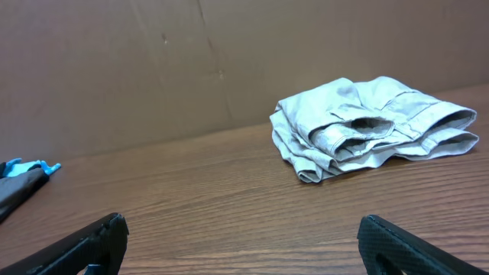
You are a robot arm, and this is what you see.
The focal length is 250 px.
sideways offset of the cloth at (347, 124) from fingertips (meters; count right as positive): 0.174
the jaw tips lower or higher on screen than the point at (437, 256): higher
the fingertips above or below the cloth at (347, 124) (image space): below
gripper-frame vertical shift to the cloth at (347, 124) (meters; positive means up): -0.084
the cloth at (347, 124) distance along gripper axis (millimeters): 316
